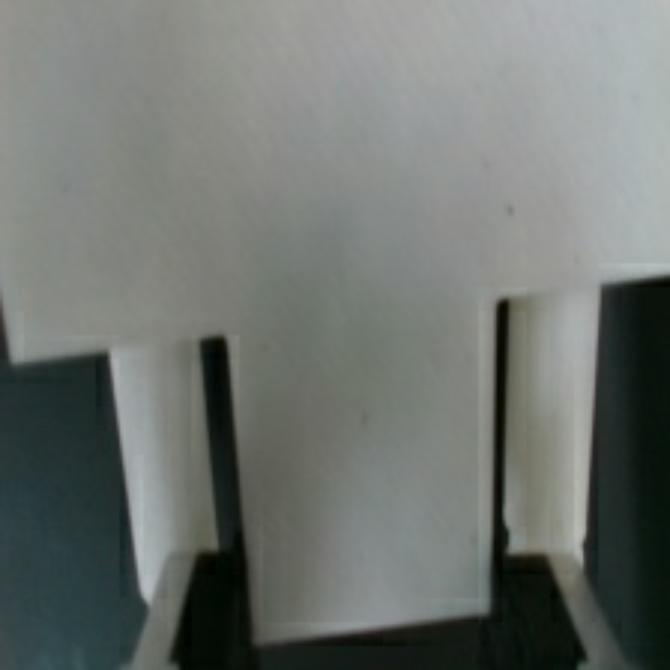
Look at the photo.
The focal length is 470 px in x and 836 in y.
Distance between the spot at [85, 623] and the spot at [55, 435] please
Report lengths in millimetres. Roughly 28 millimetres in a straight line.
What is the depth value of the spot at [55, 435]? Report lengths in millimetres. Maybe 110 millimetres.
What is the depth value of the spot at [130, 620]? Report lengths in millimetres. 117 millimetres from the camera.
How far is the spot at [85, 623] from where the picture was taken? Report lengths in millimetres. The camera is 117 millimetres from the spot at [85, 623].
How far do you reckon the spot at [115, 539] is from the spot at [85, 441]? Report lengths in millimetres. Somewhere around 15 millimetres.
How far does the camera sit from the spot at [85, 441]? Report lengths in millimetres. The depth is 110 millimetres.
